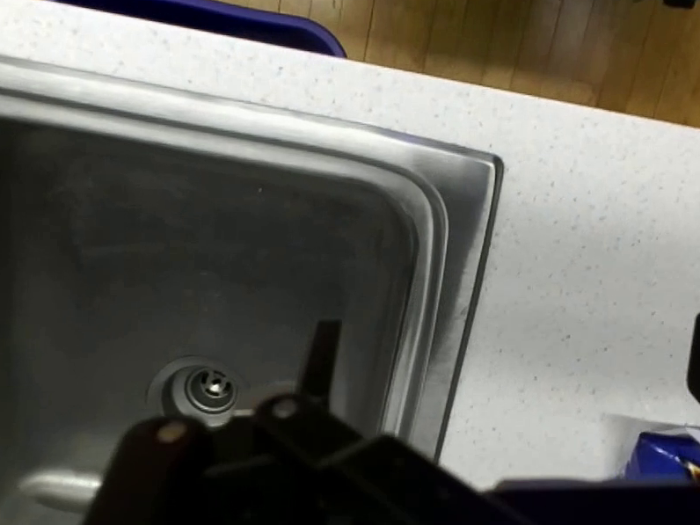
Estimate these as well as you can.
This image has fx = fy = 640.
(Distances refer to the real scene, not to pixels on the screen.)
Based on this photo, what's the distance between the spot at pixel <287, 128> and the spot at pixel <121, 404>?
38.9 cm
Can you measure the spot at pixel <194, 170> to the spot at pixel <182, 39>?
17.3 cm
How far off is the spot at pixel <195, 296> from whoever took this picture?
63.8 cm
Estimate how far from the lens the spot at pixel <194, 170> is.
59.5 cm
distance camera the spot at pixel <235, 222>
60.8 cm
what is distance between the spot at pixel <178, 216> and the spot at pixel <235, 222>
5.3 cm
